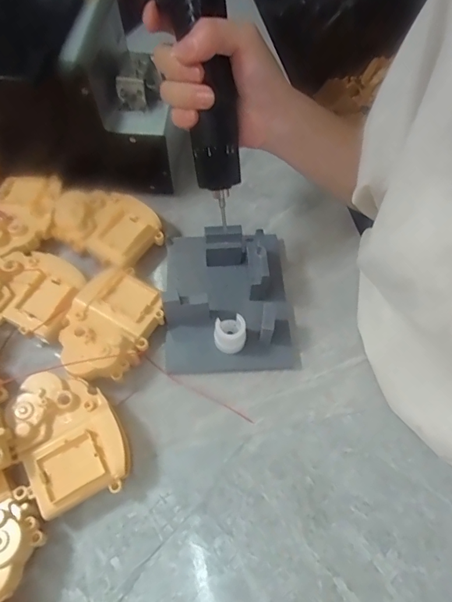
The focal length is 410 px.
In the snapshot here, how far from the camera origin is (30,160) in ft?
1.420

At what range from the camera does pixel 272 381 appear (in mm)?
346

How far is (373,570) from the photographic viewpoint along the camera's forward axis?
0.923 ft

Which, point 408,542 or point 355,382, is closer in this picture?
point 408,542

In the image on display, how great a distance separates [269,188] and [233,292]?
0.467 feet

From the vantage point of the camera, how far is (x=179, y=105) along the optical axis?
286 millimetres

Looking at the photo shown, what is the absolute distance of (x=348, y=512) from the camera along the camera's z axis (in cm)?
29.9

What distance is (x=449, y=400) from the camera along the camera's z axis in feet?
0.933

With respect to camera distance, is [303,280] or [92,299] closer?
[92,299]

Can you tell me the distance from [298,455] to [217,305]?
0.141 m

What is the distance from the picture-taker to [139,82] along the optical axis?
0.376 m

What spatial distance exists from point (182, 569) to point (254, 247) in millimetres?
252

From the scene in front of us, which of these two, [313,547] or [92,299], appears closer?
[313,547]

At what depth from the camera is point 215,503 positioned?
0.303m

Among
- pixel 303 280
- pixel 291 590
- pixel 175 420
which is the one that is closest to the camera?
pixel 291 590

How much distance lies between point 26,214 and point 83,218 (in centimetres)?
5.7

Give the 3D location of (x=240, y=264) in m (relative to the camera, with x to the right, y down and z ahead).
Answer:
(0.014, -0.035, 0.390)

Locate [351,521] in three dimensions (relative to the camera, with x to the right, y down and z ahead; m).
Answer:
(0.090, 0.159, 0.296)

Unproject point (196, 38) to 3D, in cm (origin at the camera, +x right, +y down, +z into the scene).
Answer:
(-1.9, -16.5, 25.9)

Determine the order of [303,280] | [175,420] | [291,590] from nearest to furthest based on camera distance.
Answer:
[291,590] < [175,420] < [303,280]

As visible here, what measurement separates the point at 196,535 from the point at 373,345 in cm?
20.5

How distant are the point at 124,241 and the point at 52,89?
0.169 metres

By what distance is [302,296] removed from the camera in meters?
0.385
